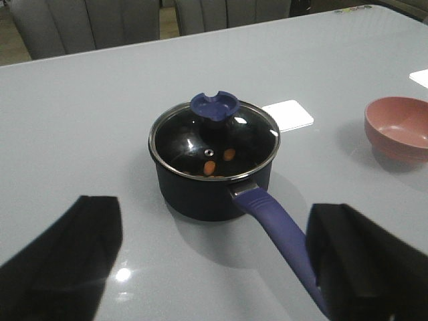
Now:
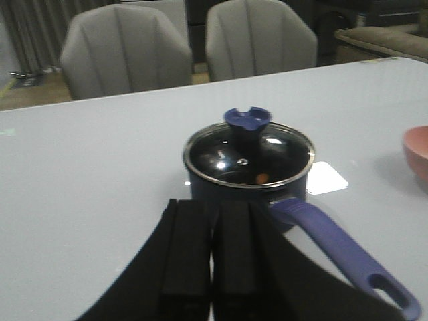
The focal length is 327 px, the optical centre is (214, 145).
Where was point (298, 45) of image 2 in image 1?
out of view
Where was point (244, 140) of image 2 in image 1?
[210, 127]
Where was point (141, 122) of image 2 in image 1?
[106, 88]
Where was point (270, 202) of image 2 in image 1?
[234, 194]
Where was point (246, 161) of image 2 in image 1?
[212, 152]
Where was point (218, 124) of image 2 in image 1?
[185, 104]
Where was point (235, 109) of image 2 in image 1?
[202, 94]
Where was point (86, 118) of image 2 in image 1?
[46, 83]
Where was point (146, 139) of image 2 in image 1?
[112, 109]
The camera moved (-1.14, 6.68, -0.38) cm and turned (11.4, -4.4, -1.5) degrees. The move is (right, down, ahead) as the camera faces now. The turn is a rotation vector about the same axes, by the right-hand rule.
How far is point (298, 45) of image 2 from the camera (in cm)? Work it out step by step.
Match in image 1: out of view, so can't triangulate
Depth by eye ≈ 135.9 cm
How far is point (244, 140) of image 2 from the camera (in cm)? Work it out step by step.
Match in image 1: (210, 127)
Lens distortion: small
With the camera's turn undone = (210, 127) rotated by (-11.4, 4.4, 1.5) degrees = (235, 193)
Shift in y = 193 - 140 = 53 px
Pixels from centre = 193 - 145 = 48 px
Depth = (focal length × move down - pixels from centre × move ahead) / shift = (327 × 6.68 - 48 × (-0.38)) / 53 = (2184.36 - (-18.24)) / 53 = 2202.6 / 53 = 41.6 cm
